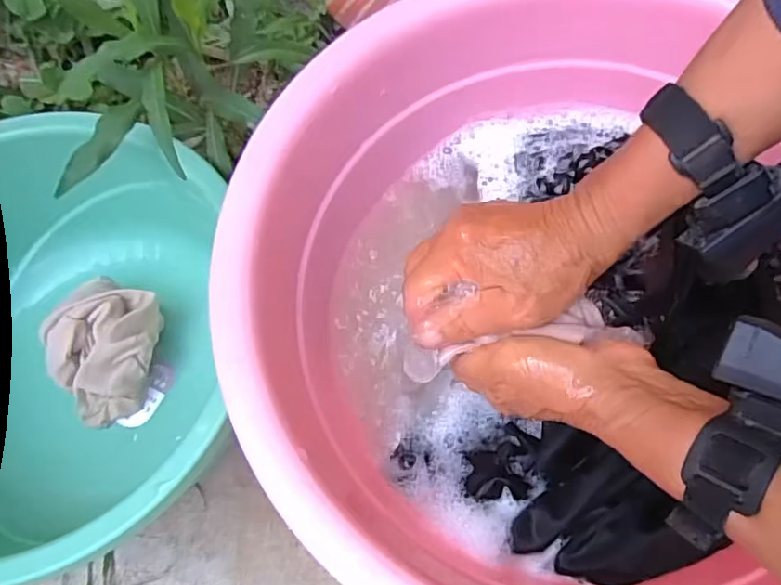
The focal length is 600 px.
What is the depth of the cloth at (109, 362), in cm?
51.3
